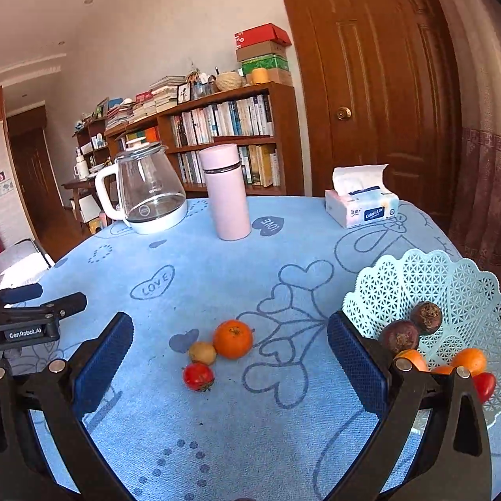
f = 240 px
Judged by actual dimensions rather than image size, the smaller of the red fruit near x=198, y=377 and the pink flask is the red fruit.
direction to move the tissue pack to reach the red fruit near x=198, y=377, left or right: left
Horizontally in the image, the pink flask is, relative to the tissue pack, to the left.
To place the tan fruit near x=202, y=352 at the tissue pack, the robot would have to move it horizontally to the right in the image.
